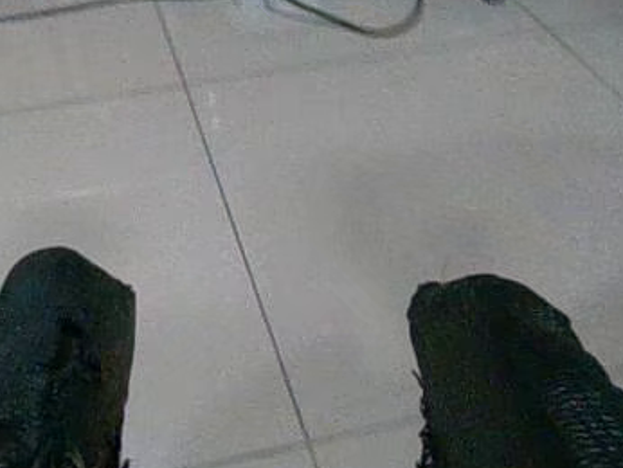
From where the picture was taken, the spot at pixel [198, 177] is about 87.0 centimetres away.
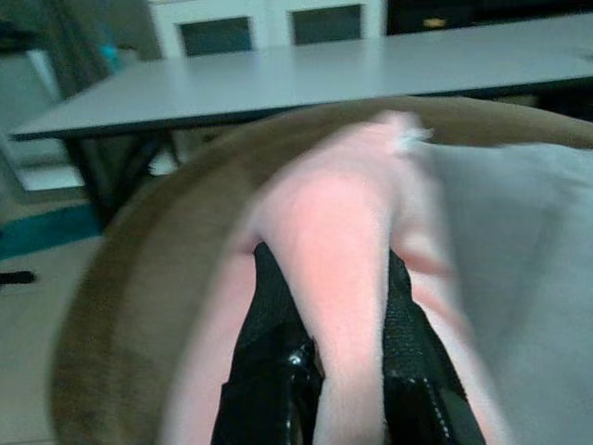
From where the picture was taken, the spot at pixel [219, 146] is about 53.4 centimetres away.
